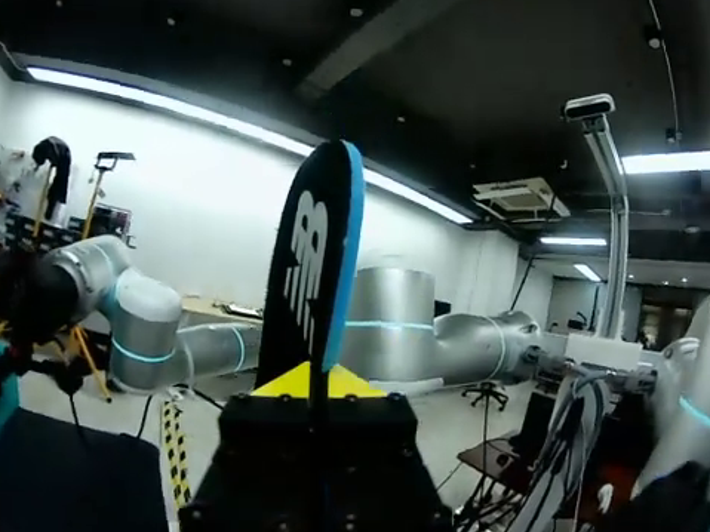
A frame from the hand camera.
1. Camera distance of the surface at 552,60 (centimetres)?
175.4 cm
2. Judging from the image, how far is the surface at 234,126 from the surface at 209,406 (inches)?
101.0 in
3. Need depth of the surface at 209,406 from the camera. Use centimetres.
216.2 cm
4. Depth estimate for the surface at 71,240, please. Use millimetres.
1848 mm
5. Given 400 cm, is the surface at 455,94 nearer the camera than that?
yes
